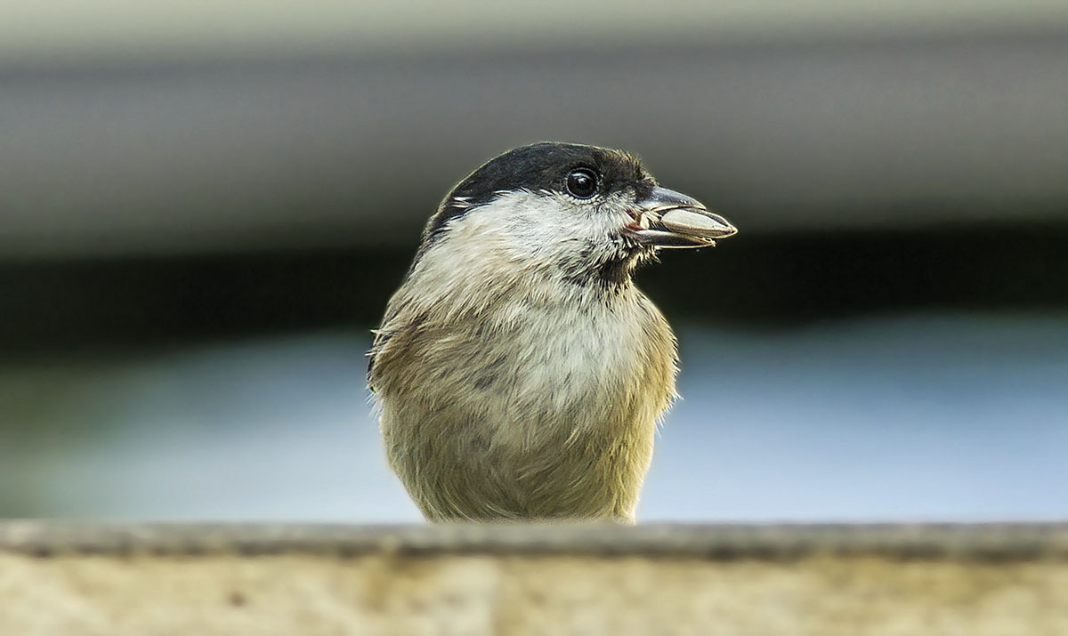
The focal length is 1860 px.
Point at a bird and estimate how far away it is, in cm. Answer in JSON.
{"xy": [534, 341], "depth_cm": 22.4}
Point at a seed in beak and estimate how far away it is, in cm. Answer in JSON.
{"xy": [693, 223], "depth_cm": 23.1}
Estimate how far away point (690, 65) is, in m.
0.23
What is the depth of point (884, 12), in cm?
22.3
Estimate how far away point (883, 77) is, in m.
0.22
